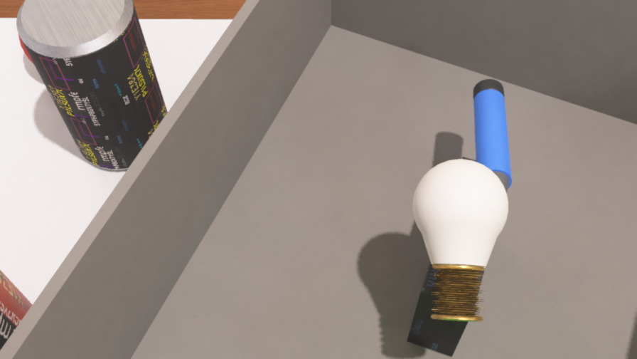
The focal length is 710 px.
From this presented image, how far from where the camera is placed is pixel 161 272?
0.416m

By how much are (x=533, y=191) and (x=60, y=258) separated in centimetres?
31.2

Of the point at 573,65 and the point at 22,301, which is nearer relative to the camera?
the point at 22,301

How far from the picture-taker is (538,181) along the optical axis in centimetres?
47.9

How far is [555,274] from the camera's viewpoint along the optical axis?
0.443 m

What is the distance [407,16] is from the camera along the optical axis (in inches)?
20.23

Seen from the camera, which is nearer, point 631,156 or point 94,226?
point 94,226

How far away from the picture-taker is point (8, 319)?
0.338 metres

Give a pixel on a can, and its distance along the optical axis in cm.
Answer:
(95, 74), 40.5 cm

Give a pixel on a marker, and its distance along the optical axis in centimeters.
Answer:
(492, 129), 39.7 centimeters

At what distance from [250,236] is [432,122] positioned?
0.154 meters

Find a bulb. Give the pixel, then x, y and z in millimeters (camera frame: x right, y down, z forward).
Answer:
[459,231], at (65, 24, 330)

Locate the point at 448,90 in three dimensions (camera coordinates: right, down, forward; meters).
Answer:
(0.095, -0.065, 0.521)

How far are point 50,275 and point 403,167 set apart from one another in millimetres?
240

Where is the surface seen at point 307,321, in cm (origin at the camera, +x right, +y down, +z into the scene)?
(-0.7, 8.5, 42.9)

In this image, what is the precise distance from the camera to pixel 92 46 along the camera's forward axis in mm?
391

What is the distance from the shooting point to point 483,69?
524mm

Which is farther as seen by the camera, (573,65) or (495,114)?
(573,65)

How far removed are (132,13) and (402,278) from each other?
0.225 meters

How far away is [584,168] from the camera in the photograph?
0.484 meters
